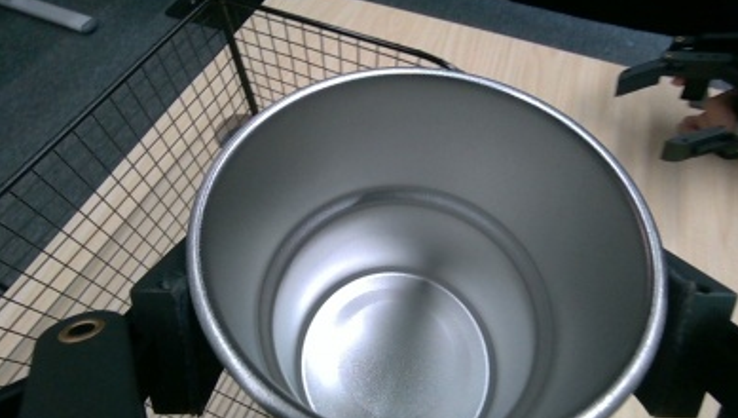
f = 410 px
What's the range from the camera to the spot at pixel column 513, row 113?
about 0.081 m
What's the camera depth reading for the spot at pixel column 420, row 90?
about 0.083 m
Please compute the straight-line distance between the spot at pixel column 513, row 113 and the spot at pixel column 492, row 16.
about 1.802 m
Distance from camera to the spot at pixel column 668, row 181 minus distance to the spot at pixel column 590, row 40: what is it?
about -1.173 m
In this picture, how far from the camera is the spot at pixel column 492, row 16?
about 1.646 m
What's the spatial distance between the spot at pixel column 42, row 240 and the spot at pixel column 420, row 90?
about 1.306 m
